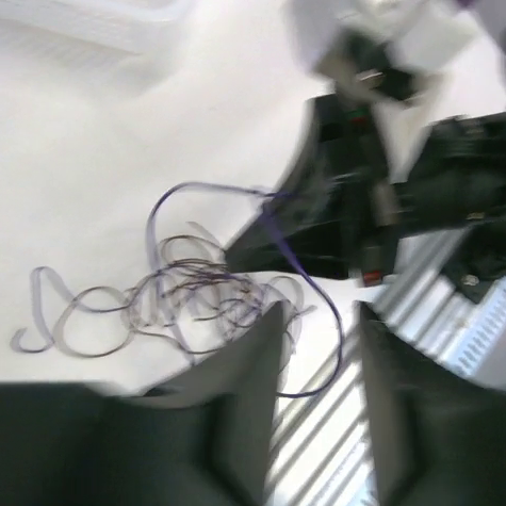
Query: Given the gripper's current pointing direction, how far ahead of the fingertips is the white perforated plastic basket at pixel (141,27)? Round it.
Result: Close to 29 centimetres.
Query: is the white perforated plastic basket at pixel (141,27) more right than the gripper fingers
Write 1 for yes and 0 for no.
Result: 0
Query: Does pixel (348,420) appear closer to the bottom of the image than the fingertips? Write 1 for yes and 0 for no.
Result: 1.
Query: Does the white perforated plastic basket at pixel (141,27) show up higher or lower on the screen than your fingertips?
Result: In the image, the white perforated plastic basket at pixel (141,27) appears higher than the fingertips.
